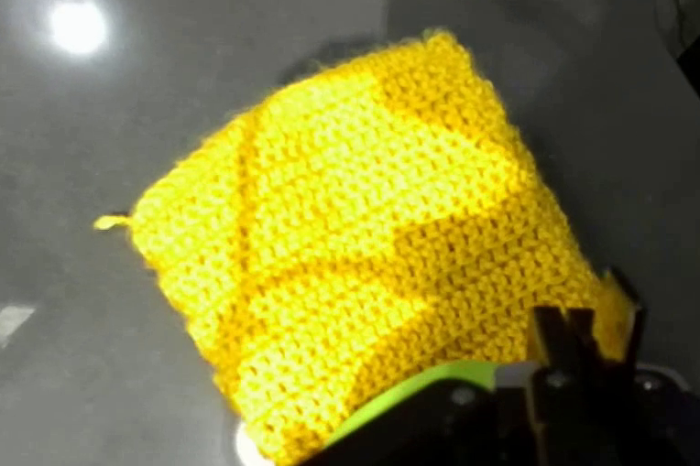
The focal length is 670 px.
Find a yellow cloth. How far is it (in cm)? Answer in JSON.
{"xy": [355, 222], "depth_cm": 29.5}
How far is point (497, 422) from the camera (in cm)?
12.2
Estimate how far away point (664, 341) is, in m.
0.313
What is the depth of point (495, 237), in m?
0.291
